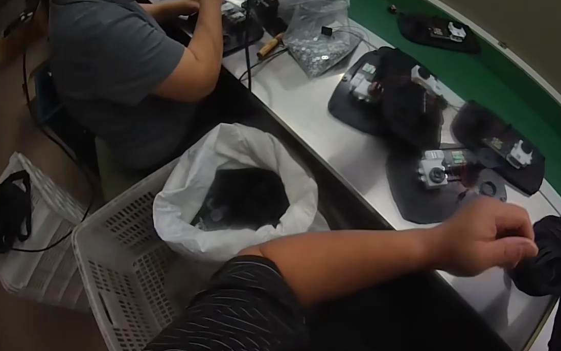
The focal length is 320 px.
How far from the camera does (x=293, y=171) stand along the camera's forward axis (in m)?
0.608

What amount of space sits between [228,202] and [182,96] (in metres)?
0.246

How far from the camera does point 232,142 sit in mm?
649

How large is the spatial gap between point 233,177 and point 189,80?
9.08 inches

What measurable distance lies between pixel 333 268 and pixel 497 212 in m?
0.180

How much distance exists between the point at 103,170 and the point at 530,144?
3.588 ft

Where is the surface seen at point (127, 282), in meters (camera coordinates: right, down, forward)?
(-0.470, 0.302, 0.824)

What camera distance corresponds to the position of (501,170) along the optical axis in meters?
0.480

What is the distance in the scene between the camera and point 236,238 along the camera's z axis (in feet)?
1.716

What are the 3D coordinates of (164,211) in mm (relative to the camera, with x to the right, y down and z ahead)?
(-220, 63, 559)

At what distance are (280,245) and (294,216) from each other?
0.644 ft

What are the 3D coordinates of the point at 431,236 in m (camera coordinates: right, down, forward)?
(0.145, 0.058, 0.275)

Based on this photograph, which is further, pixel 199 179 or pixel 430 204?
pixel 199 179

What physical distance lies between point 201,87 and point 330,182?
34.0cm

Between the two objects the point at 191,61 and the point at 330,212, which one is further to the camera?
the point at 330,212

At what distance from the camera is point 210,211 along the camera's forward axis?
67.6cm

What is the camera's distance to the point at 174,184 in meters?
0.619

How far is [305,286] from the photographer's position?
328mm

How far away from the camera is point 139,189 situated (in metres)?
0.706

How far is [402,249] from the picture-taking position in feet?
0.960
